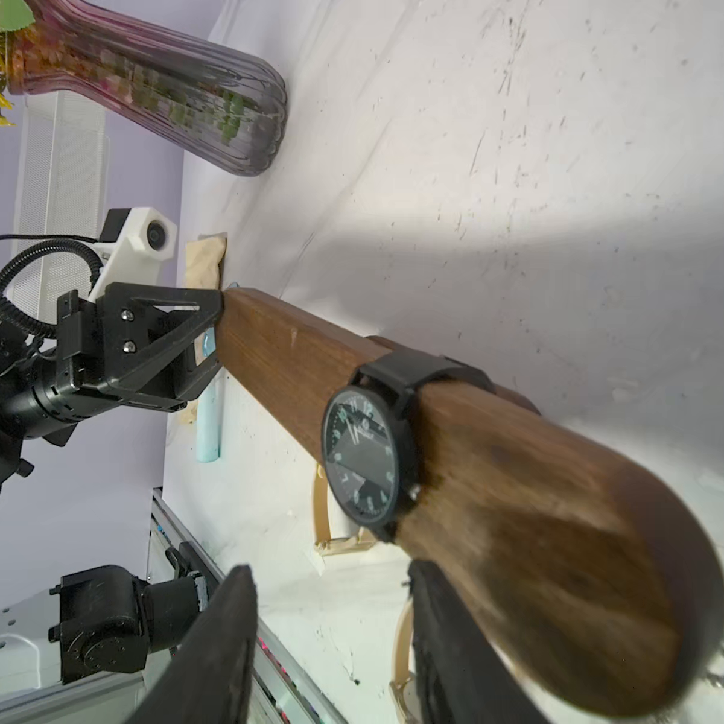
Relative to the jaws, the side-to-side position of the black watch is 1.2 cm to the right.
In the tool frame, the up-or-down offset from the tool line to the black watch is 0.8 cm up.
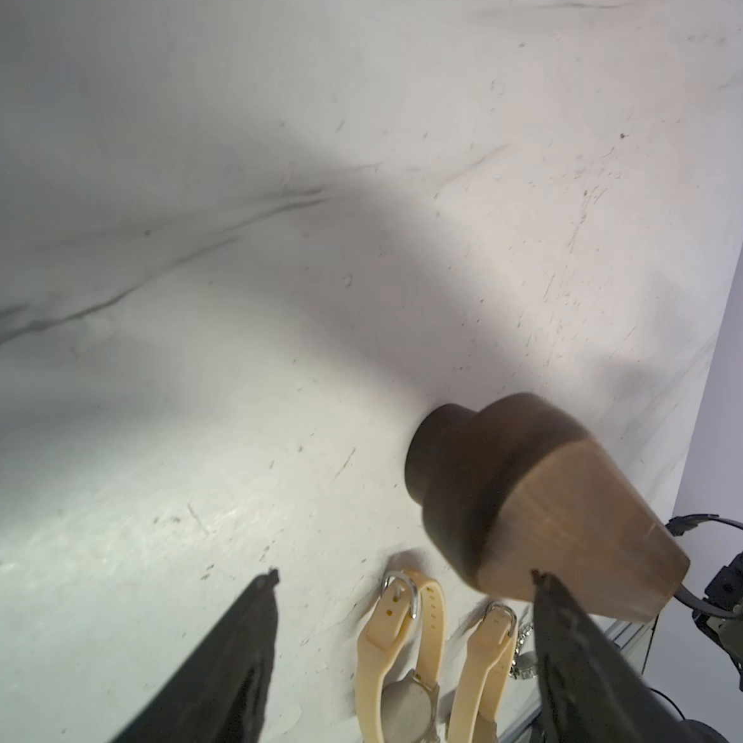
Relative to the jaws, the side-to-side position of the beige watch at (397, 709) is 0.6 cm to the left.
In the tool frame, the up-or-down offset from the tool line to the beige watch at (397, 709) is 15.2 cm down.
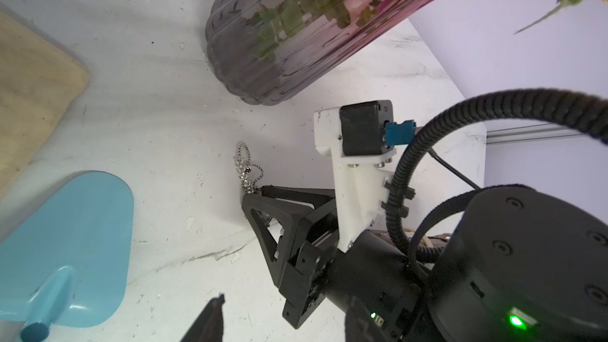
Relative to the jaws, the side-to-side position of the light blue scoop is 13.5 cm to the left.
